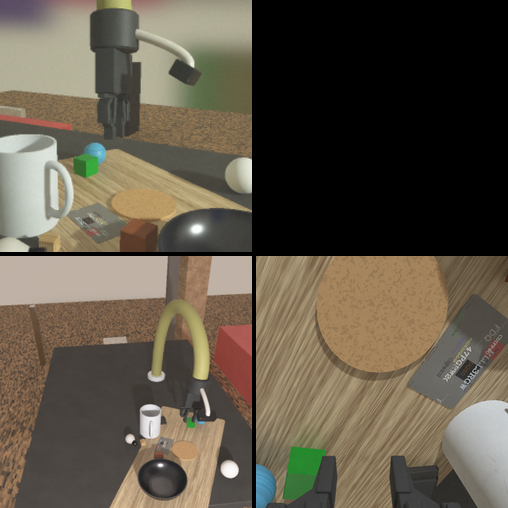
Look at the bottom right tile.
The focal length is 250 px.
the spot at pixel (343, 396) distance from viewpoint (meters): 0.201
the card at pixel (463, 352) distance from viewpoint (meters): 0.206
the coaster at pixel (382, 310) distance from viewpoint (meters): 0.172
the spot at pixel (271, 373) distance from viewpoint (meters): 0.179
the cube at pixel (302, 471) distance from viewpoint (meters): 0.191
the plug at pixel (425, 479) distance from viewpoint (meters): 0.253
